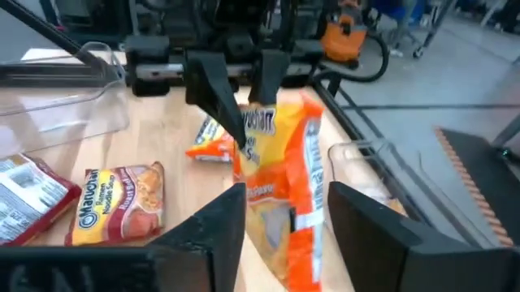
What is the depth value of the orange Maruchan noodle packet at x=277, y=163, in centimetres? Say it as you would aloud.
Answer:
Fifteen centimetres.
